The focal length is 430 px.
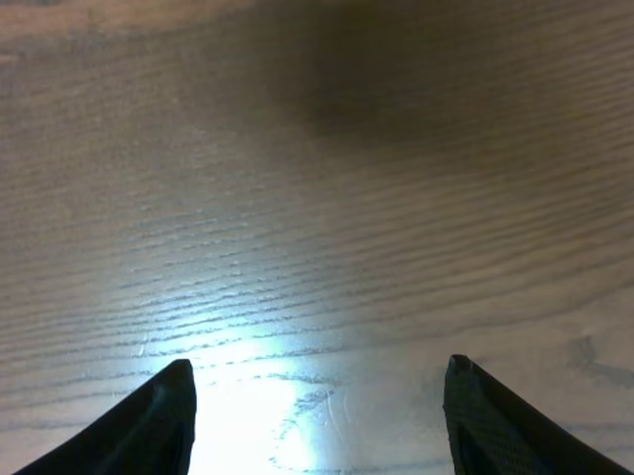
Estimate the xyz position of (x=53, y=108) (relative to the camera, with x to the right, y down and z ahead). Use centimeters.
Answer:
(-11.8, -5.8, 19.0)

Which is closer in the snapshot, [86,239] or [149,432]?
[149,432]

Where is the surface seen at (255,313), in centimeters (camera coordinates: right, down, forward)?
(-3.0, 3.7, 20.8)

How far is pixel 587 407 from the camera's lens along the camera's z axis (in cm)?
22.3

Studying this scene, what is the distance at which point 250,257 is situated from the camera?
204 millimetres

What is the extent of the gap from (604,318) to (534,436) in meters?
0.194

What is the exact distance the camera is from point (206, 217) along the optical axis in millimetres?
200

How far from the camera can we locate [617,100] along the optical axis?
20.2cm

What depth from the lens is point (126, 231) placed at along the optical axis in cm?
19.9

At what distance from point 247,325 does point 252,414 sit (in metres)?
0.047

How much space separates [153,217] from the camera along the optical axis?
7.82 inches

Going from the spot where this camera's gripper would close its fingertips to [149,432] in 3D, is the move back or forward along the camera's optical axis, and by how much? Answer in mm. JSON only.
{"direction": "back", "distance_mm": 25}

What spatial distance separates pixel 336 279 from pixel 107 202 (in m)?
0.112

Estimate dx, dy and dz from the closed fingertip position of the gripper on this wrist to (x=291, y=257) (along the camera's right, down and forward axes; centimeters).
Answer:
(-1.2, -2.5, 11.0)

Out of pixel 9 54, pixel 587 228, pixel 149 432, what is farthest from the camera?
pixel 587 228

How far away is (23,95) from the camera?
0.617 feet

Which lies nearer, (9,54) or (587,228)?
(9,54)

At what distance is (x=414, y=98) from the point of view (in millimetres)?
197

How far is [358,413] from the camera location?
0.714ft

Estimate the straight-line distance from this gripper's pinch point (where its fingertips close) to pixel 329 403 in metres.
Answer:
0.131

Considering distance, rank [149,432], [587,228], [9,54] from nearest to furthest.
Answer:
[149,432]
[9,54]
[587,228]

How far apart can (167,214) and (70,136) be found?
55 mm

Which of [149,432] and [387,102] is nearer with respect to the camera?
[149,432]

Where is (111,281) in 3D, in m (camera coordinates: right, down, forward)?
(-0.097, 0.021, 0.202)

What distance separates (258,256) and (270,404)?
2.97 inches

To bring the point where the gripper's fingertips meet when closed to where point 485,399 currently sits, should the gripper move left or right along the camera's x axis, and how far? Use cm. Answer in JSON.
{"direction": "right", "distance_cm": 2.9}

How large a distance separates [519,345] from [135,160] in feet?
0.680
